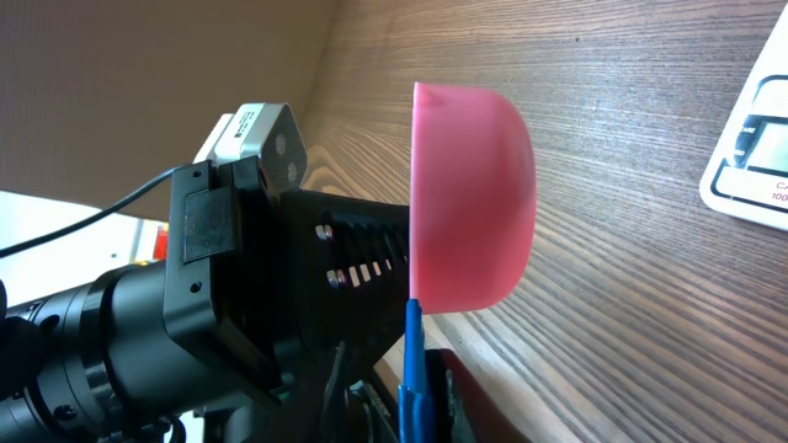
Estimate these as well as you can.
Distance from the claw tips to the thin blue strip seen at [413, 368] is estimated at 0.016 metres.
